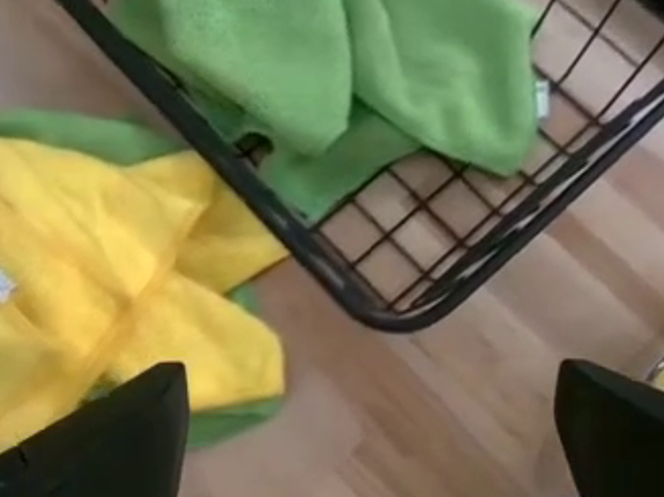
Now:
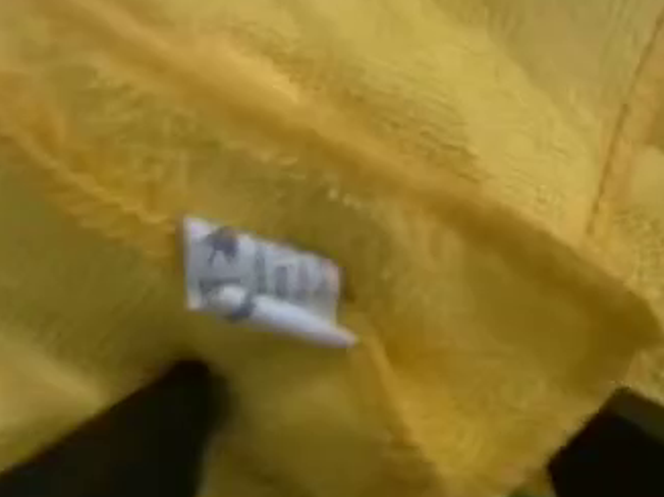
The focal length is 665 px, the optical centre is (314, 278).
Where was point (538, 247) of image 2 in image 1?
[134, 303]
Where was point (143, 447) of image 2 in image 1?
on the gripper
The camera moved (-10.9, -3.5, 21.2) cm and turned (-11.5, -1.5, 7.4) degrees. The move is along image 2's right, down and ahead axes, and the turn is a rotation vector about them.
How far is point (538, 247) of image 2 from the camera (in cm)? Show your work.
Same point in image 1: (134, 303)
Lens distortion: small
Corrected for the turn = (134, 303) rotated by (11.5, 1.5, -7.4) degrees = (147, 191)
Shift in x = 147 - 538 = -391 px
Pixels from centre = 147 - 314 = -167 px
Depth = (focal length * move right - pixels from centre * move ahead) / shift = (665 * (-10.9) - (-167) * 21.2) / (-391) = (-7248.5 - (-3540.4)) / (-391) = -3708.1 / (-391) = 9.5 cm
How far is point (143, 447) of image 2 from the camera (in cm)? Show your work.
Same point in image 1: it moves with the camera, so can't triangulate
Depth: about 7.7 cm
